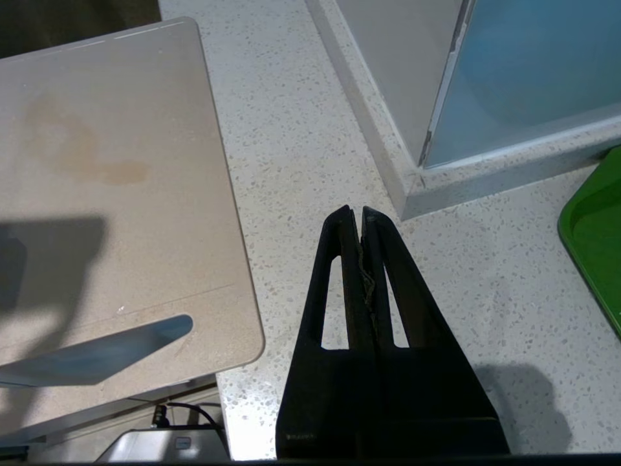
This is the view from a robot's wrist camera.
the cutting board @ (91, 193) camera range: 0.400 m
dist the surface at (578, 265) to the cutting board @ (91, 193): 0.437 m
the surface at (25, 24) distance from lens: 0.671 m
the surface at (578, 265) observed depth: 0.336 m
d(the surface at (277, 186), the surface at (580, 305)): 0.275 m
